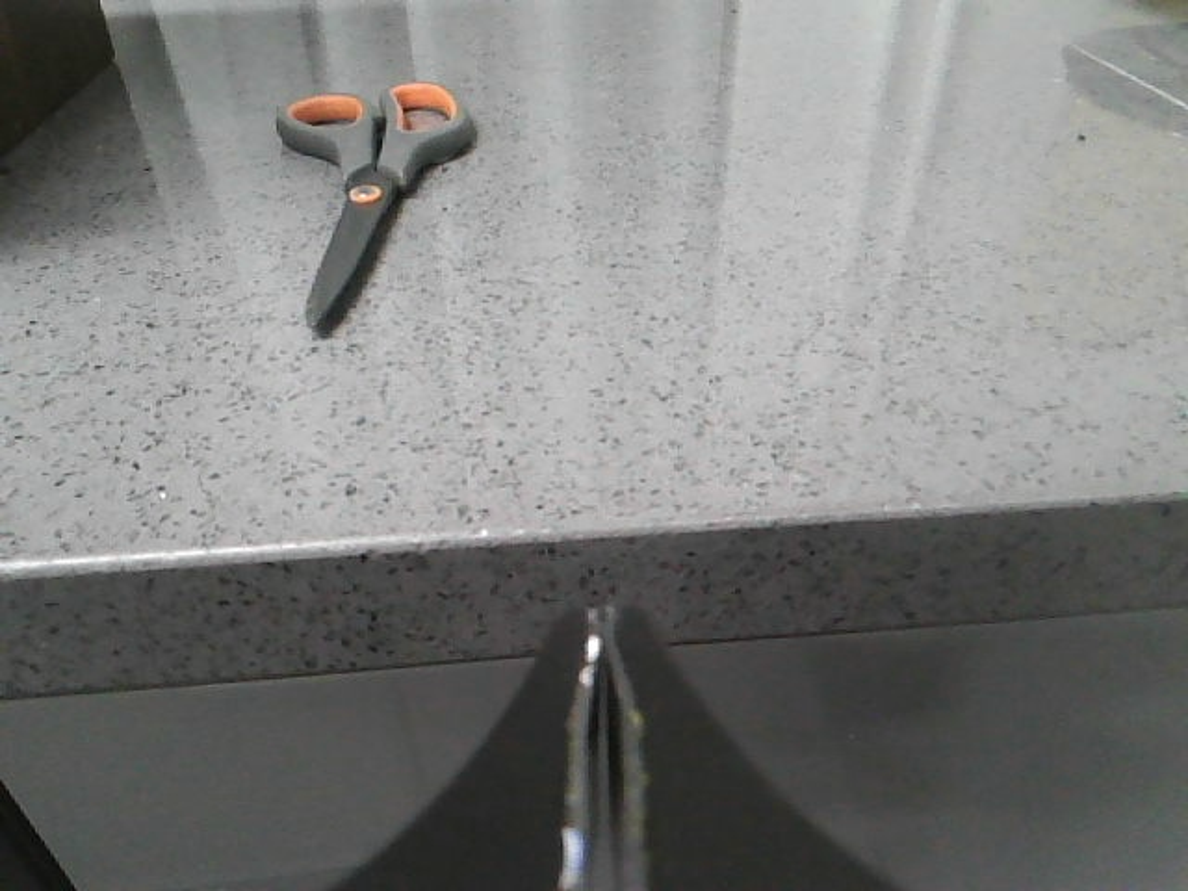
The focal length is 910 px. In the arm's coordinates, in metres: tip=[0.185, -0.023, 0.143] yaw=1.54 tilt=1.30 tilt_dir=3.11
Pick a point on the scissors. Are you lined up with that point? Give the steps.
Scissors: pixel (374, 134)
Going straight down, the gripper lands at: (615, 848)
Offset right in the image ≈ -0.085 m
Offset up in the image ≈ 0.291 m
Image right, in the arm's axes = (cos(yaw), sin(yaw)) = (cos(1.54), sin(1.54)) = (0.031, 1.000)
Image up, in the arm's axes = (-sin(yaw), cos(yaw)) = (-1.000, 0.031)
Move = offset right · image right + offset up · image up = -0.085 · (0.031, 1.000) + 0.291 · (-1.000, 0.031) = (-0.294, -0.076) m
New position = tip + move = (0.185, -0.023) + (-0.294, -0.076) = (-0.109, -0.099) m
Distance to move = √((-0.294)² + (-0.076)²) = 0.304 m
Lined up (within 0.02 m)? 0.304 ≥ 0.02, so no
